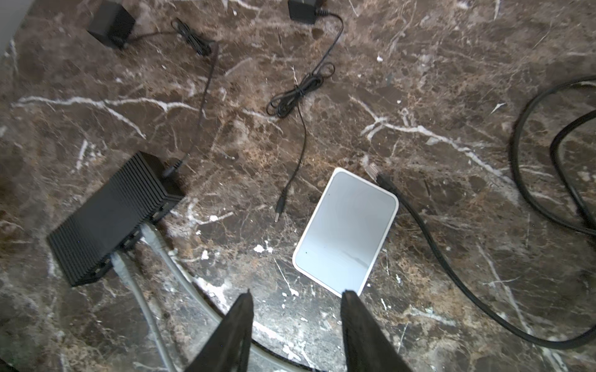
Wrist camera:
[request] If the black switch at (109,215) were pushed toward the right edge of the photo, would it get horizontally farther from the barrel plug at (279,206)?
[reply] No
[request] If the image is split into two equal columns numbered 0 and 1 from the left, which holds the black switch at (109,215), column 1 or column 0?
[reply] Column 0
